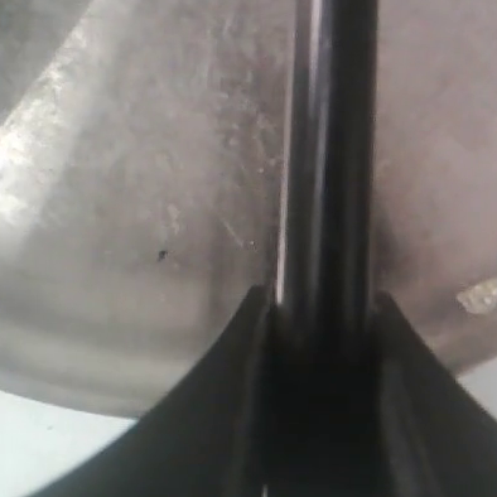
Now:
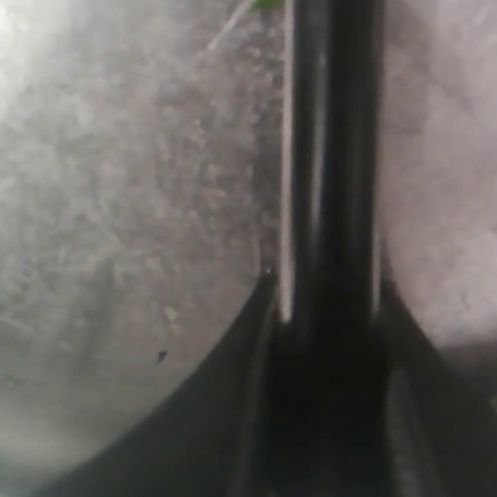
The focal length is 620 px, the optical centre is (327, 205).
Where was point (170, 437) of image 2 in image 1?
on the gripper
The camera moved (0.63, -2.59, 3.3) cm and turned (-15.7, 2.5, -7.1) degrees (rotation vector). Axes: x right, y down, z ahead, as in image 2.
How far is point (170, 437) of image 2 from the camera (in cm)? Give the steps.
Match in image 1: it moves with the camera, so can't triangulate
Depth ≈ 7.2 cm
